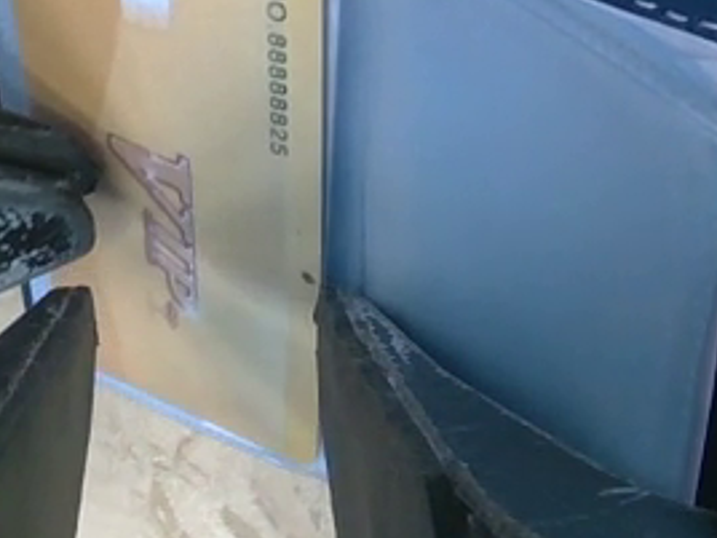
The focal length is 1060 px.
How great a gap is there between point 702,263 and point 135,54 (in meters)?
0.08

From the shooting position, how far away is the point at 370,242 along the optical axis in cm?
14.0

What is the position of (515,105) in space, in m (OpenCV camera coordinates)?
(0.017, -0.018, 0.118)

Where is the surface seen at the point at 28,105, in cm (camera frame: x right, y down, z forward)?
(-5.2, -2.6, 16.1)

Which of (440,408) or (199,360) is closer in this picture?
(440,408)

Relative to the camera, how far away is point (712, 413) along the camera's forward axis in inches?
4.93

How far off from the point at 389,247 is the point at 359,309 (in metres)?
0.01

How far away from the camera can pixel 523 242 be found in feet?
0.41

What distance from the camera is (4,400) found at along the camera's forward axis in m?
0.10

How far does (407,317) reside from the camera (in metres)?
0.14

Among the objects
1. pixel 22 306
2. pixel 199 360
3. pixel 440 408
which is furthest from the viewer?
pixel 22 306

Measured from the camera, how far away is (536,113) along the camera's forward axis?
11.7 cm

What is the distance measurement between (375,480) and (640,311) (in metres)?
0.04

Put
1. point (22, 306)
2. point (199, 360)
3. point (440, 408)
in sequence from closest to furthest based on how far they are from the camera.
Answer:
point (440, 408) < point (199, 360) < point (22, 306)

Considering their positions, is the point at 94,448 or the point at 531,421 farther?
the point at 94,448

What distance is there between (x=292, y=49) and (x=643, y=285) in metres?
0.05

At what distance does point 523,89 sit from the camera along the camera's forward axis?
116mm

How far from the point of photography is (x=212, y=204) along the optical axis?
0.15 metres

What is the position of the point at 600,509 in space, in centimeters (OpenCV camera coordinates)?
(1.6, 1.7, 7.7)

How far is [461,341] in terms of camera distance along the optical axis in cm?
13.8

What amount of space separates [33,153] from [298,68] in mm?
45

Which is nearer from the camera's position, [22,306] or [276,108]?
[276,108]

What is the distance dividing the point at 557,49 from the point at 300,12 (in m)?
0.03
